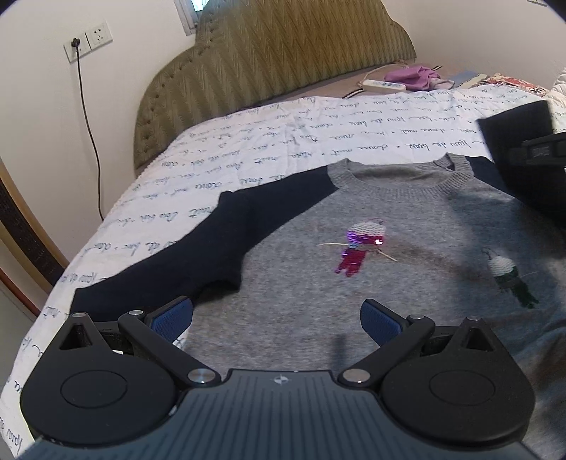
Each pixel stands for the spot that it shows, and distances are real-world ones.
- Compute the norm of the vector from the point at [103, 277] to the point at [390, 31]. Answer in a sentence.
- Taking depth into account, the point at [103, 277] and the point at [390, 31] are 2.000 meters apart.
- how far away is the point at [390, 31] from the camera in this shot
Answer in a sentence.
- From where the picture was taken, the point at [390, 31] is about 1.260 meters away.
- Estimate depth: the point at [139, 219]. Answer in a sentence.
- From the viewpoint of this photo, the point at [139, 219] is 0.380 meters away.
- Depth order question: does the point at [115, 102] come after the point at [208, 101] going away from the camera?
- No
- What's the distance to the point at [351, 388] from the camera position? Answer in a sentence.
- The distance between the lens and the point at [351, 388] is 0.056 meters.
- quick check: the point at [103, 277] or the point at [202, 279] closer to cam? Answer in a sentence.
- In this photo, of the point at [103, 277] and the point at [202, 279], the one closer to the camera is the point at [202, 279].
- how far is the point at [115, 102] from the point at [351, 388] in real life
Answer in a sentence.
- Going straight from the point at [351, 388] to the point at [115, 102] covers 0.973 meters.
- I want to know how far the point at [202, 279] is from the point at [208, 101]. Answer in a sentence.
- The vector from the point at [202, 279] to the point at [208, 101] has a length of 0.850 meters.
